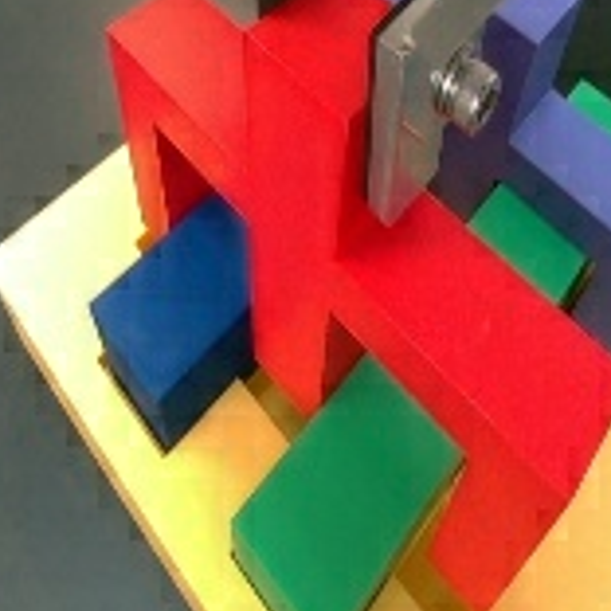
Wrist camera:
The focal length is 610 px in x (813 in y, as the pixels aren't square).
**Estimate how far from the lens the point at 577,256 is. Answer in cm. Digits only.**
21.6

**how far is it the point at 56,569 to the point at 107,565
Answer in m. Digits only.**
0.020

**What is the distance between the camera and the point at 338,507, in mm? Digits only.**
175

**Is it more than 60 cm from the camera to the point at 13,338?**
No

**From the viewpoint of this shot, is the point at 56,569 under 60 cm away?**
Yes

